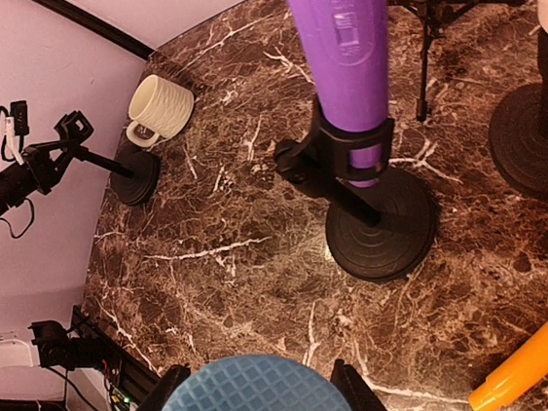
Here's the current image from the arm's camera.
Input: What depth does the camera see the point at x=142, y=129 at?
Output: About 58.5 centimetres.
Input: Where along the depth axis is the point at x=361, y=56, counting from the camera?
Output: About 10.5 centimetres.
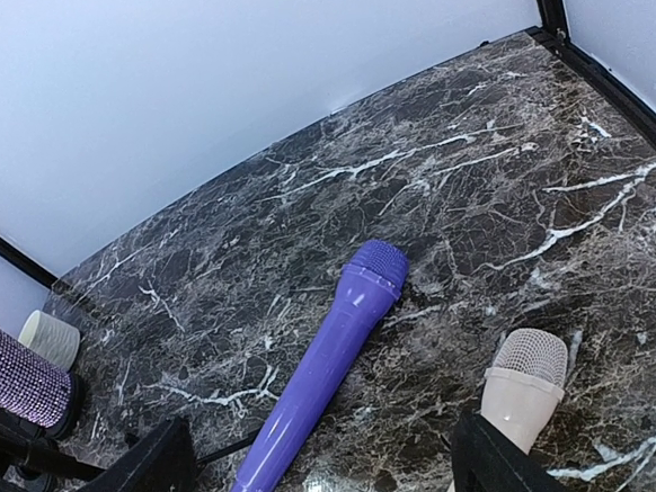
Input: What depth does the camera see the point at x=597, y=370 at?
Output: About 19.3 centimetres.
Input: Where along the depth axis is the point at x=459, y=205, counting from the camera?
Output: About 32.5 centimetres.
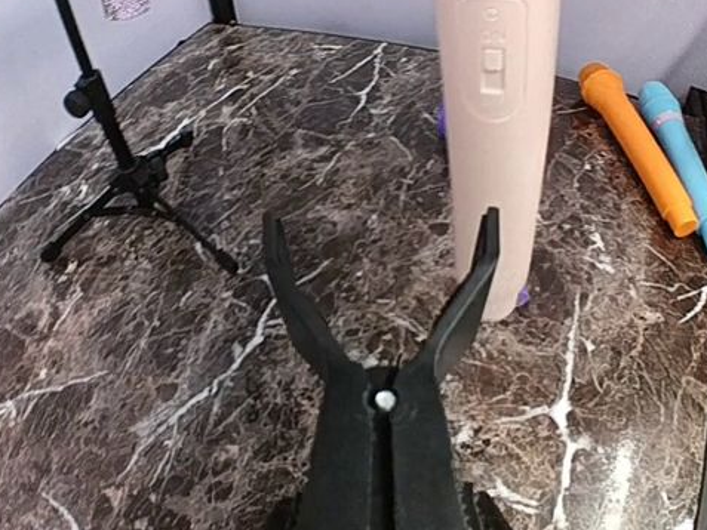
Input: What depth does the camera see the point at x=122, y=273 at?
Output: About 41.0 centimetres.
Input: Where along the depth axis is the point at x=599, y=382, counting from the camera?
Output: About 31.6 centimetres.
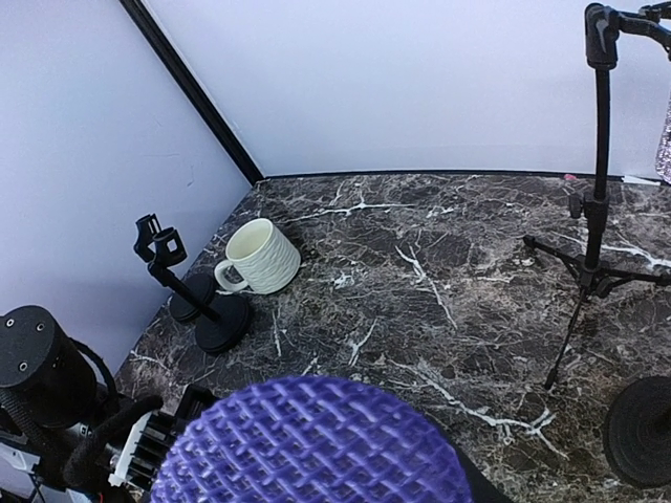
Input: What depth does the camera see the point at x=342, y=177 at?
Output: About 72.0 centimetres.
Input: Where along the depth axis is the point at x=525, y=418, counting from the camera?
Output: About 28.9 centimetres.
